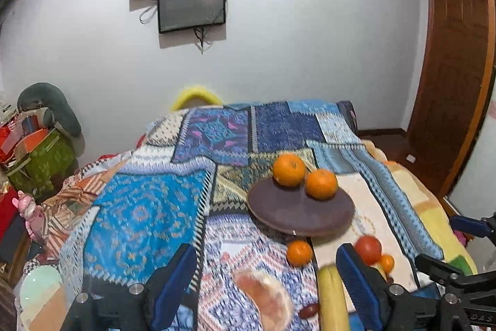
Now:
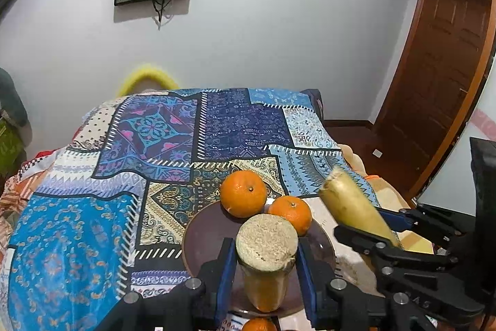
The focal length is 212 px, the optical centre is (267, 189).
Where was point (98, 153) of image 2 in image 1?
[173, 147]
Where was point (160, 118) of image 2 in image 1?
[220, 124]
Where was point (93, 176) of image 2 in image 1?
[171, 162]
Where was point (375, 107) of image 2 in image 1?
[406, 115]
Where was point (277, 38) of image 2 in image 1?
[308, 56]
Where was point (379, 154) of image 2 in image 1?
[412, 159]
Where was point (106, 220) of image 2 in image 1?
[185, 189]
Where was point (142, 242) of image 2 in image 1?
[215, 200]
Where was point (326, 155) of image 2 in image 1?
[352, 148]
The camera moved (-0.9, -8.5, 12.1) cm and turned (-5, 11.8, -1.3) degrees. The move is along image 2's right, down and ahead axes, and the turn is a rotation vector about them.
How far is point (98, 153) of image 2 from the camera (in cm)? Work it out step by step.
In image 1: (173, 147)
Lens distortion: too large to triangulate
Estimated depth ≈ 30.6 cm
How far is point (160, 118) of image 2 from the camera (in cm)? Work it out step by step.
In image 1: (220, 124)
Lens distortion: too large to triangulate
Estimated depth ≈ 41.0 cm
